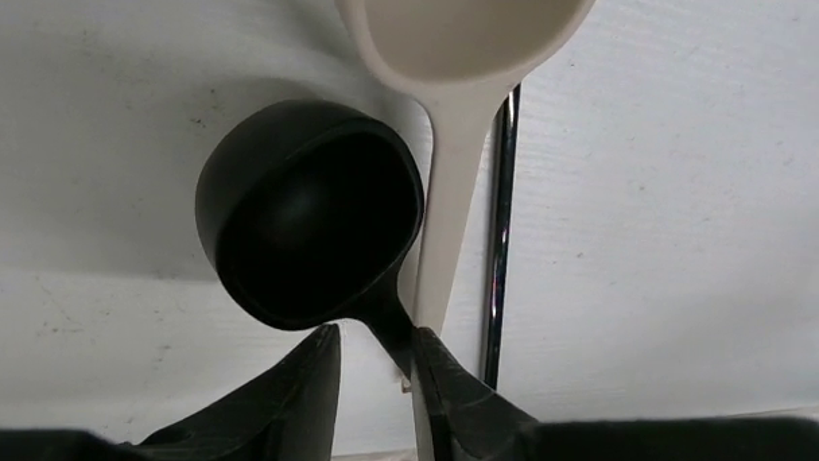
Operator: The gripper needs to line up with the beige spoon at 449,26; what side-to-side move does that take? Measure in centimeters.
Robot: 1.6 centimeters to the right.
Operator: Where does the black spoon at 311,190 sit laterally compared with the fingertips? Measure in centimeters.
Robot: 1.1 centimeters to the left.
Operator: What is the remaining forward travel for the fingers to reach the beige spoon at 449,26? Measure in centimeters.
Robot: 1.0 centimeters.
